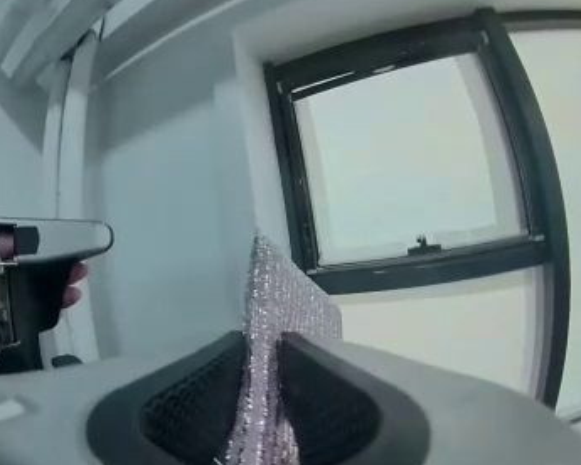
the spot at 142,155 depth: 82.9 centimetres
the cloth located at 273,384 depth: 10.8 centimetres
the spot at 401,165 depth: 88.5 centimetres
the spot at 460,332 depth: 84.4 centimetres
the spot at 415,73 depth: 82.4 centimetres
